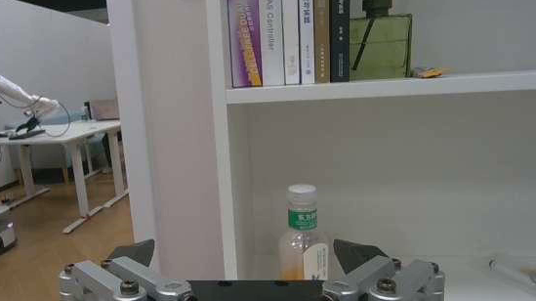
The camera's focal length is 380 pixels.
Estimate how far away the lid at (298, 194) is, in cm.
52.4
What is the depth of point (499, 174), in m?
0.69
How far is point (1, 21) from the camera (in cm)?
416.5
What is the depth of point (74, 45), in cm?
527.3
